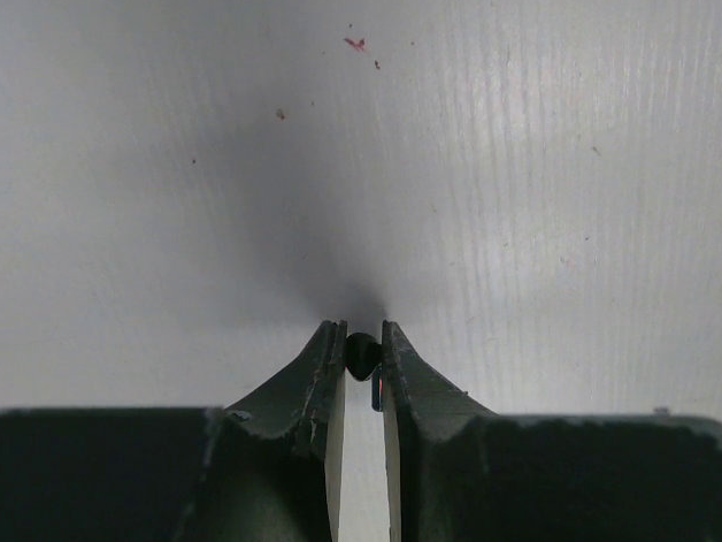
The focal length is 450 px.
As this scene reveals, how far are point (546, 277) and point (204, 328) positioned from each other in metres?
0.116

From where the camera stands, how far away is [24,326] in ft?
0.514

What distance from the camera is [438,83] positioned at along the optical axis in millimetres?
120

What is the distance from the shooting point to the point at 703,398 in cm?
16.6

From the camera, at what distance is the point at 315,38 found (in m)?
0.116

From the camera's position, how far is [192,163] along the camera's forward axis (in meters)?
0.131

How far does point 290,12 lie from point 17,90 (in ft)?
0.256

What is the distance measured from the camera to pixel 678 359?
0.521 ft

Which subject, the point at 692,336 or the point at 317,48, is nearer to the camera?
the point at 317,48

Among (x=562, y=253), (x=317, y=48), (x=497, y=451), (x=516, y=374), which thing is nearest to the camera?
(x=497, y=451)

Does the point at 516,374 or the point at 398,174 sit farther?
the point at 516,374

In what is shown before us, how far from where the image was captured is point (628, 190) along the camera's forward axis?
0.433 feet

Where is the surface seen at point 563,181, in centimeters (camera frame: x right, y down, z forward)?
(5.9, -2.6, 13.1)

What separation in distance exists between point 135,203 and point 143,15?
51 millimetres

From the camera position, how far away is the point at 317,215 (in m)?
0.137

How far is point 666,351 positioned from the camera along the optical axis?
0.157m

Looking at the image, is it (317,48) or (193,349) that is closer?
(317,48)

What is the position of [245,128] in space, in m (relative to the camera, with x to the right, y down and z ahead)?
(-0.032, -0.040, 0.126)

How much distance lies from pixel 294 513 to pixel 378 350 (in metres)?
0.087

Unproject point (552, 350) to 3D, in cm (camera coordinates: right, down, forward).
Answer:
(6.7, 2.8, 15.7)

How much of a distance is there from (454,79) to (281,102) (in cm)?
4.7

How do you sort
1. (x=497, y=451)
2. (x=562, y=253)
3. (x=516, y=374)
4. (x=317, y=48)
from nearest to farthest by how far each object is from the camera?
(x=497, y=451) < (x=317, y=48) < (x=562, y=253) < (x=516, y=374)

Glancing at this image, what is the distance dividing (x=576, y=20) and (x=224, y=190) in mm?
105
